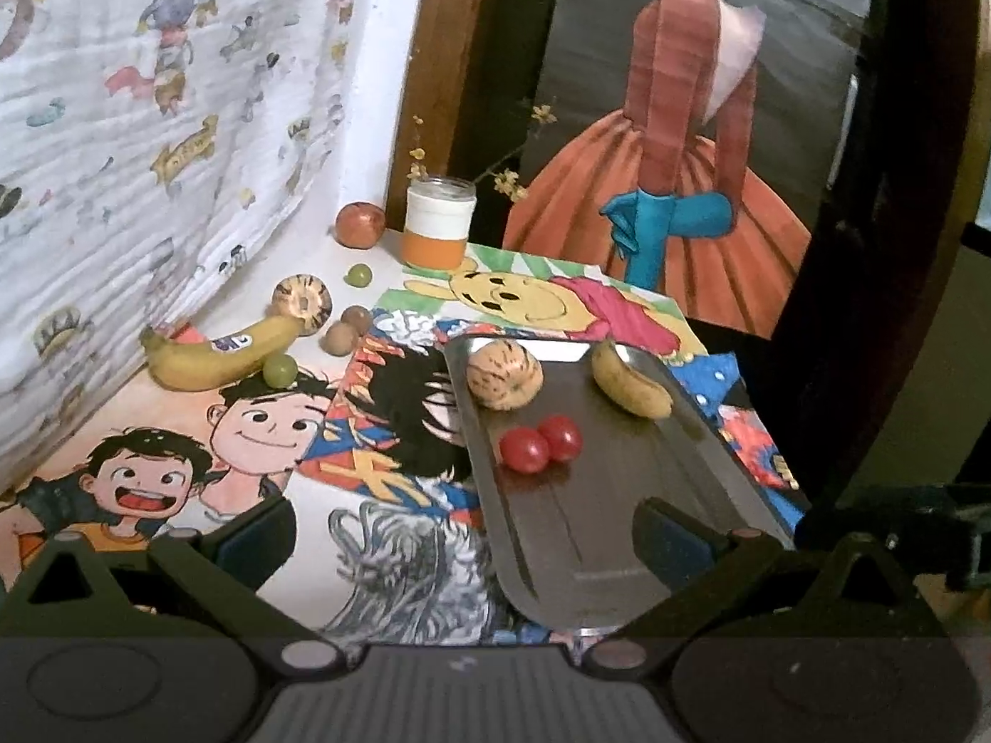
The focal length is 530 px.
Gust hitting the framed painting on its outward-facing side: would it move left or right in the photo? left
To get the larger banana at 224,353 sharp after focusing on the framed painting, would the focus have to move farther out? no
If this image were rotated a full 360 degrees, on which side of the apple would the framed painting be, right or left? right
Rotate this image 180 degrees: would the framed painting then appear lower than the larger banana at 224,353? yes
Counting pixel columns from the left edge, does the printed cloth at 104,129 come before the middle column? yes
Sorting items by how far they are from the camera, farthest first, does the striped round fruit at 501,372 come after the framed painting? yes
